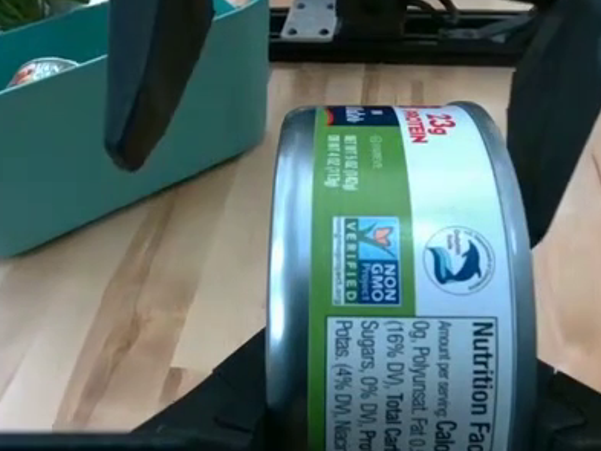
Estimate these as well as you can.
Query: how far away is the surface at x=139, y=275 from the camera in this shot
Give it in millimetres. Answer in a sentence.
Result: From the lens, the surface at x=139, y=275 is about 324 millimetres away.
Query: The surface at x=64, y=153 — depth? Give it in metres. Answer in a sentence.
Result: The camera sees the surface at x=64, y=153 at a depth of 0.296 metres.
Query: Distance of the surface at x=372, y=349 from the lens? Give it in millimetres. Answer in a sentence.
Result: In camera coordinates, the surface at x=372, y=349 has a depth of 59 millimetres.
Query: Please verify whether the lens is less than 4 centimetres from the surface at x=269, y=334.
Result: no
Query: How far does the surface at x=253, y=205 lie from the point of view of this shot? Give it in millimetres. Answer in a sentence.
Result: The camera is separated from the surface at x=253, y=205 by 360 millimetres.
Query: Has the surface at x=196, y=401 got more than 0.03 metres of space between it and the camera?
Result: yes
